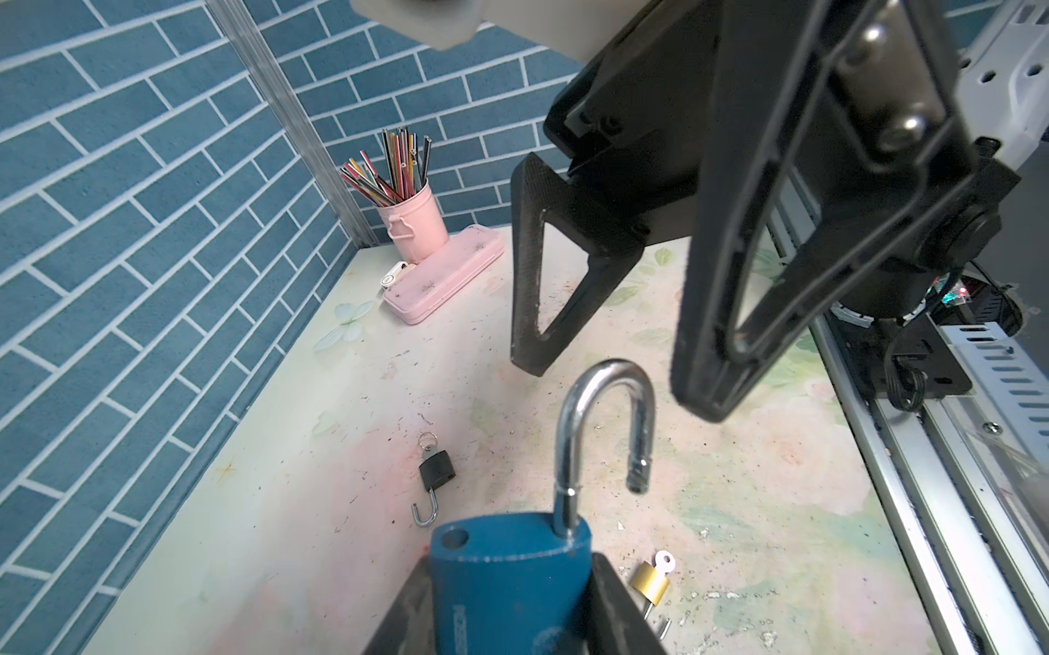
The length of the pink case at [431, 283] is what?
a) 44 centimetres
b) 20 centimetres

b

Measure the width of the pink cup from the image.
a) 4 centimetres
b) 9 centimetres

b

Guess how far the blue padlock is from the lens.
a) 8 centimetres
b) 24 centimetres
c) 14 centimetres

a

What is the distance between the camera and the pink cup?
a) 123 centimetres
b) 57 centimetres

b

